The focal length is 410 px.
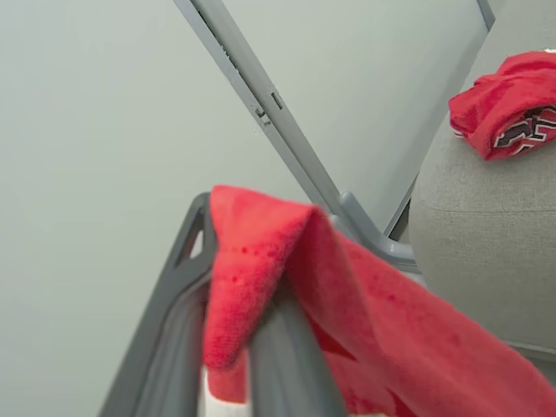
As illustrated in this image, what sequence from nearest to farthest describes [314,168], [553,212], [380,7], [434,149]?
[553,212] → [434,149] → [314,168] → [380,7]

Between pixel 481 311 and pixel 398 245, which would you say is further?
pixel 398 245

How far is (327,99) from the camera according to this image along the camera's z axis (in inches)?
35.74

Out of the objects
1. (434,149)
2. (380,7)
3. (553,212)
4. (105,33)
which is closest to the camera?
(553,212)

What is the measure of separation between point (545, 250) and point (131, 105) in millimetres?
573

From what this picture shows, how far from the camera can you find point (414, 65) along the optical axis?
3.689 ft

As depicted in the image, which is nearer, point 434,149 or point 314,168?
point 434,149

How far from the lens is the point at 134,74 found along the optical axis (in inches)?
23.94

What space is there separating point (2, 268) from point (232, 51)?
526mm

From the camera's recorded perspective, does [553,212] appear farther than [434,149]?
No

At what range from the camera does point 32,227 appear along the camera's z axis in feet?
1.662

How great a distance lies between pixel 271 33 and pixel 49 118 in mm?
462

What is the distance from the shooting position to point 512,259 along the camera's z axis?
20.88 inches

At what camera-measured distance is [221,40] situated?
0.729m

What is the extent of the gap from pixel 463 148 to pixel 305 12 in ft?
1.472

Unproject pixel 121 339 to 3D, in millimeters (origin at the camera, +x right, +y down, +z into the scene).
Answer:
(-237, 201, 592)

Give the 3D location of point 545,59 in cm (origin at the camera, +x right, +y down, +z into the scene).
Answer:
(30.9, -17.3, 51.7)

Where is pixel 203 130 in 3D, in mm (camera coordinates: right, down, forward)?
(-128, -136, 695)

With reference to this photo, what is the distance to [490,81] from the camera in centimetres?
53.7

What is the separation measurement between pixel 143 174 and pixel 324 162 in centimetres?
41.9

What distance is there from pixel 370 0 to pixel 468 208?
25.80 inches

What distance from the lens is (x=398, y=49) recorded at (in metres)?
1.073

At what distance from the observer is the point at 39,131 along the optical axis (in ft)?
1.677
